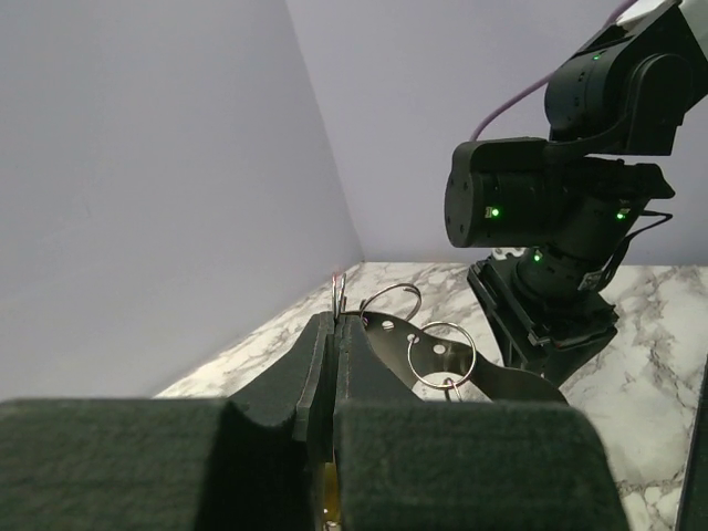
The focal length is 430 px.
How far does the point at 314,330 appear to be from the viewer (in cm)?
13.0

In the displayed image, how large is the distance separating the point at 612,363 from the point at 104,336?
0.72 m

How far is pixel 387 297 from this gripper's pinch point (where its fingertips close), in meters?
0.69

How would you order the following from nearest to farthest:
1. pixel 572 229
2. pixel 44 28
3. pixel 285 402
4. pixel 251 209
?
1. pixel 285 402
2. pixel 572 229
3. pixel 44 28
4. pixel 251 209

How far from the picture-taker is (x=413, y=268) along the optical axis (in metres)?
0.95

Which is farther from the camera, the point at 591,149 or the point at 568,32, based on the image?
the point at 568,32

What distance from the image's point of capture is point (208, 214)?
0.81m

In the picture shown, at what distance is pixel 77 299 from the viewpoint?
660 millimetres

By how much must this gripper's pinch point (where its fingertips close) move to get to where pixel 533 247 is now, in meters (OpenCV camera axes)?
(0.129, -0.035, 0.151)

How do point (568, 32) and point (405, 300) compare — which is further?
point (405, 300)

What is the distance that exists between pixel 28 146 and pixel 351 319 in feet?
2.25

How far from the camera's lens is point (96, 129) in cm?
66.9

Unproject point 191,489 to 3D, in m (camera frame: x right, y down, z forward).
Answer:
(-0.013, 0.017, 0.034)

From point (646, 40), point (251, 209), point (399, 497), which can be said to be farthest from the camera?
point (251, 209)

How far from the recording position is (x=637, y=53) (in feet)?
0.81

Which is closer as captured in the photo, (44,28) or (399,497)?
(399,497)

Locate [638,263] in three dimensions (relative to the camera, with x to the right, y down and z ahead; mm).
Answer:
(459, -12, 701)

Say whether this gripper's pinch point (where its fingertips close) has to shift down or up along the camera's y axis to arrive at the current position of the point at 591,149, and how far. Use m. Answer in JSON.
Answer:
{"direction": "up", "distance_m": 0.092}

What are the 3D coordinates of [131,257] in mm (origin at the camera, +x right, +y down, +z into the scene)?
(-376, -23, 714)

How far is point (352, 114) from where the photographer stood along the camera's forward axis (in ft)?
3.12

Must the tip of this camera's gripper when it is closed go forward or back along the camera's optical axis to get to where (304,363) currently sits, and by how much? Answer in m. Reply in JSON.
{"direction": "back", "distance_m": 0.048}

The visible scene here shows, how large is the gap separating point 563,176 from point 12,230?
27.33 inches

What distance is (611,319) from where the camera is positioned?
346 millimetres

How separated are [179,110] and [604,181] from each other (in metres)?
0.72

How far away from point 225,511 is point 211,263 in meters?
0.82

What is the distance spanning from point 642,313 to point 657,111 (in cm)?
39.9

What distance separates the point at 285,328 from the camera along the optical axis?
2.758 feet
